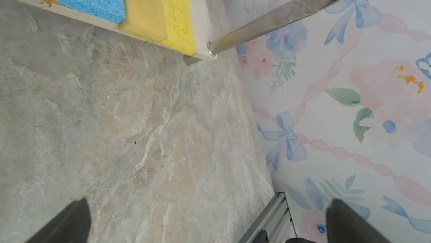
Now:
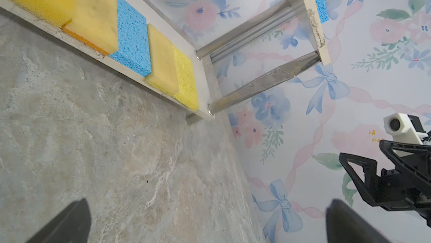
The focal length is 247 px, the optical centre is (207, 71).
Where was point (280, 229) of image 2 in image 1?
[284, 157]
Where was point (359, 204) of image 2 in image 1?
[369, 141]
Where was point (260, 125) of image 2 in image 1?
[271, 55]
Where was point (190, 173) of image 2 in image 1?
[188, 120]
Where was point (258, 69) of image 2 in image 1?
out of view
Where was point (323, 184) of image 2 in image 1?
[333, 119]
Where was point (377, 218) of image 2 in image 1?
[385, 155]
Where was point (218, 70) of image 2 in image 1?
out of view
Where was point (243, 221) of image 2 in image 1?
[246, 155]
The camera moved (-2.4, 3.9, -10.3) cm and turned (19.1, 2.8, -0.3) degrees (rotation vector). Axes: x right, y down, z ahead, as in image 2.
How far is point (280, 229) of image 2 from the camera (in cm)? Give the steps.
Match in image 1: (284, 157)
Lens distortion: small, but non-square pixels can throw off triangulation
Depth: about 76.8 cm
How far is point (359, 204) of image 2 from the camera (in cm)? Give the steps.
Match in image 1: (369, 141)
Lens distortion: small, but non-square pixels can throw off triangulation
Depth: about 69.1 cm
